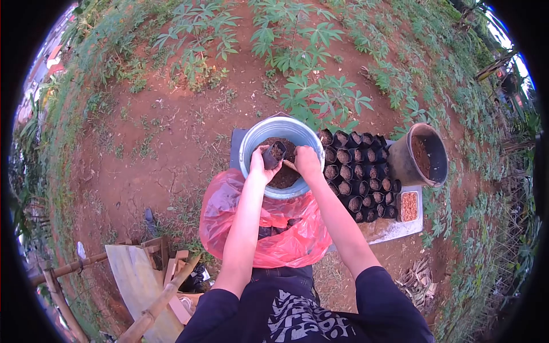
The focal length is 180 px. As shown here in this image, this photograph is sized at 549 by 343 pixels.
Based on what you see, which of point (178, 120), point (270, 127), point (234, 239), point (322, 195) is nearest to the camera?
point (234, 239)

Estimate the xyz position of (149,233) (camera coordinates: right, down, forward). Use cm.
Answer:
(-117.8, 52.7, 122.1)

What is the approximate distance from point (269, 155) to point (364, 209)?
44.1 cm

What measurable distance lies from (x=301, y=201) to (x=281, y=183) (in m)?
0.09

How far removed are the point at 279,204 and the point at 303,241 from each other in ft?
0.58

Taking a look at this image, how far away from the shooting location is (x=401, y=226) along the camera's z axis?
709 millimetres

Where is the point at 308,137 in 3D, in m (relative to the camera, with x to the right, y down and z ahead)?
(0.101, -0.129, 0.569)

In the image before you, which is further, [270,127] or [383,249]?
[383,249]

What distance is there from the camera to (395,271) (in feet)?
5.03

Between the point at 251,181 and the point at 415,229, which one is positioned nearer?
the point at 251,181

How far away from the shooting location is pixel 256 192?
1.499ft

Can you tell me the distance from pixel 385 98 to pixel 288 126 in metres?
1.80

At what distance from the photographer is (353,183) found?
25.83 inches

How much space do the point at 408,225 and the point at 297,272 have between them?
638 mm

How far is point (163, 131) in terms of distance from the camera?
56.35 inches

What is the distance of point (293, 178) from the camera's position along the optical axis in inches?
24.49

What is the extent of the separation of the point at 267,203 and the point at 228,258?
0.25 m

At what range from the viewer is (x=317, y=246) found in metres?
0.57

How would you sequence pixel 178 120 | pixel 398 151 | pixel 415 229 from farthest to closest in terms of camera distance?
pixel 178 120
pixel 415 229
pixel 398 151

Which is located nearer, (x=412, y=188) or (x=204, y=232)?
(x=204, y=232)

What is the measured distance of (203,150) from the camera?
1.44m

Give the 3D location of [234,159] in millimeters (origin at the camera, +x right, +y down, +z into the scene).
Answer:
(-167, -65, 653)

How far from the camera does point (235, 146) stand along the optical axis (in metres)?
0.66
